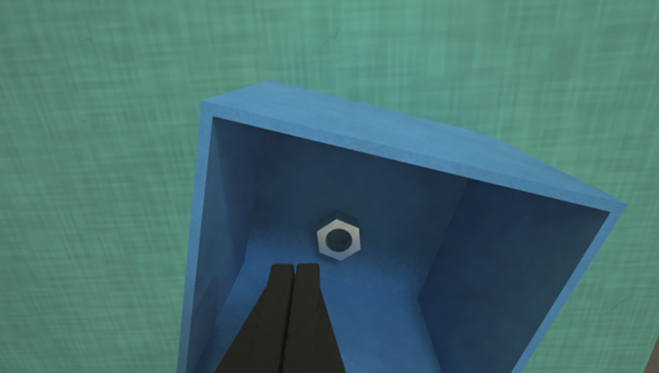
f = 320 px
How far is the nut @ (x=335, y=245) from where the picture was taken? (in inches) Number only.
6.2
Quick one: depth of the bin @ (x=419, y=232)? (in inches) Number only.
6.3
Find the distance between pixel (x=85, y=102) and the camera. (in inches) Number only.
5.7
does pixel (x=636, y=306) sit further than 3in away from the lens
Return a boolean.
True
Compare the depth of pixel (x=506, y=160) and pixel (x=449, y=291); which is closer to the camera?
pixel (x=506, y=160)
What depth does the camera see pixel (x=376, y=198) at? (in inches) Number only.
6.0
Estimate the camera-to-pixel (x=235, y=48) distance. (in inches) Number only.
5.3
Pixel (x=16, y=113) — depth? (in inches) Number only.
5.8
